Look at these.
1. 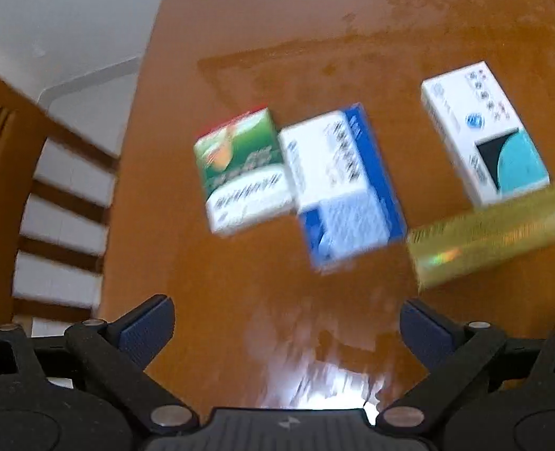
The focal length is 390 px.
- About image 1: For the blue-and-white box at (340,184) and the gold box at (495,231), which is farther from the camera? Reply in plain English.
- The blue-and-white box is deeper.
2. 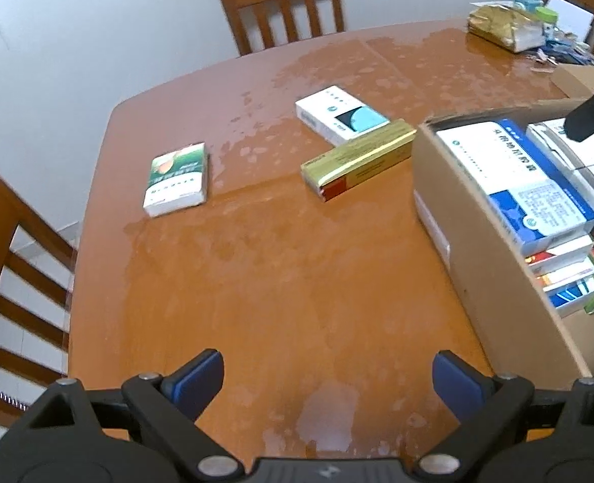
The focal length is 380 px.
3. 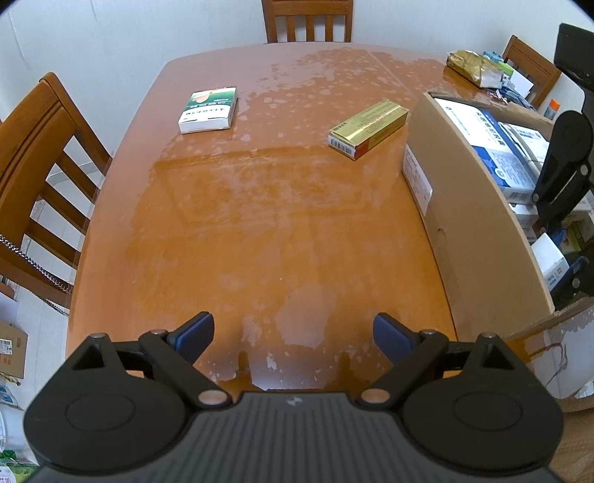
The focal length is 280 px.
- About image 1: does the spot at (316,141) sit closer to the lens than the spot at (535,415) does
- No
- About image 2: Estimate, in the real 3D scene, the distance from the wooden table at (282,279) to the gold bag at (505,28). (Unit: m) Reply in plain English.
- My estimate is 0.56 m.
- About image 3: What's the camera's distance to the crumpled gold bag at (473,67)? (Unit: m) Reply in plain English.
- Looks like 0.42 m.
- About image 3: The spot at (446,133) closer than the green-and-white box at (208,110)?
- Yes
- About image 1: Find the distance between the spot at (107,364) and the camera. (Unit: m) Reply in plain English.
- Close to 0.07 m.
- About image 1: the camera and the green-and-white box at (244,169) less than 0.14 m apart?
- No
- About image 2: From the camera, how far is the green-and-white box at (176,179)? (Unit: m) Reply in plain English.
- 0.39 m from the camera.
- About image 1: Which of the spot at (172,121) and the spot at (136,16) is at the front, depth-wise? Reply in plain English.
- The spot at (172,121) is closer.
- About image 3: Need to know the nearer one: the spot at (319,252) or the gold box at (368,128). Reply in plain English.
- The spot at (319,252) is closest.
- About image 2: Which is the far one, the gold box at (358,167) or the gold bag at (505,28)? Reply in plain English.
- The gold bag is farther.
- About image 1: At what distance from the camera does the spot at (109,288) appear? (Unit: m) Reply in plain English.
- Close to 0.33 m.
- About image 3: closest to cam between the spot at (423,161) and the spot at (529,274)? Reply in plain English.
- The spot at (529,274) is closer to the camera.
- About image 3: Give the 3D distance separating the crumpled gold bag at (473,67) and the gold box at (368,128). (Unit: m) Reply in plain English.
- approx 0.44 m
